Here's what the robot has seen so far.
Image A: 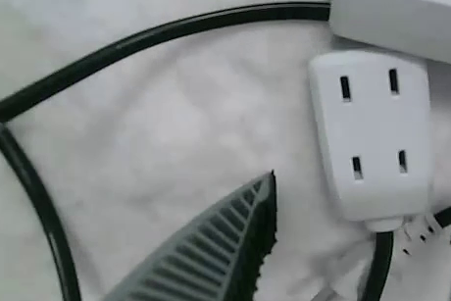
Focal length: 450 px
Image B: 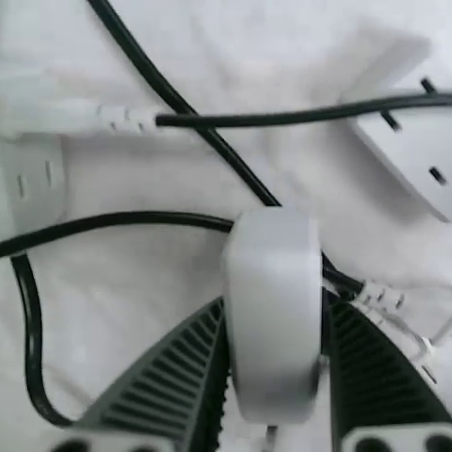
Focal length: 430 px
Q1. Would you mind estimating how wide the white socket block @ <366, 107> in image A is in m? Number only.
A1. 0.027

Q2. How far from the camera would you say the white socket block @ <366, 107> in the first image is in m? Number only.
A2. 0.107

